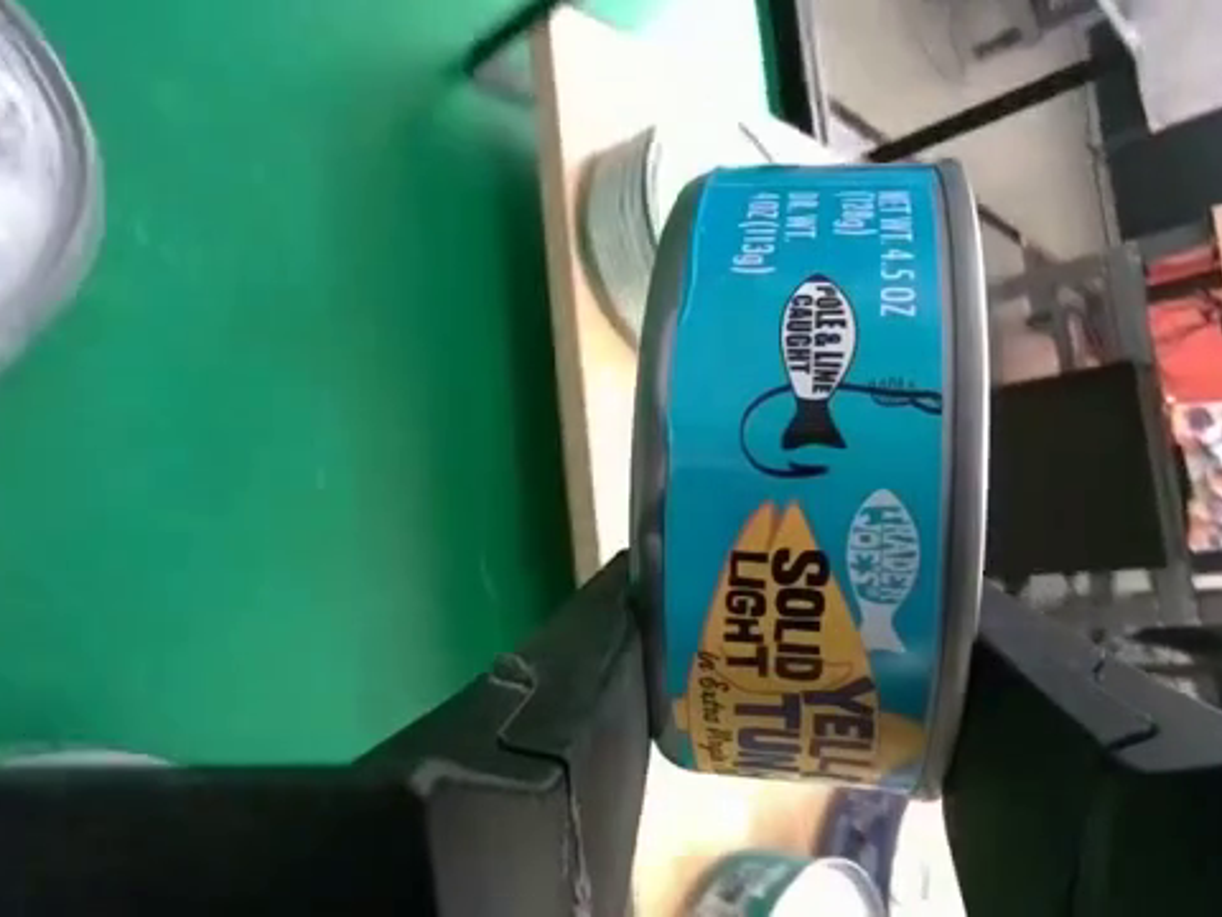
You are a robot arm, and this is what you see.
Question: Quick check: width of the can at <810, 424>? Write numbers in words.
Answer: Three centimetres.

Question: Measure the can at <810, 424> for me, longest side. Write numbers in words.
Answer: Seven centimetres.

Question: camera to the can at <810, 424> distance pls
Write numbers in words.
Answer: Eight centimetres.

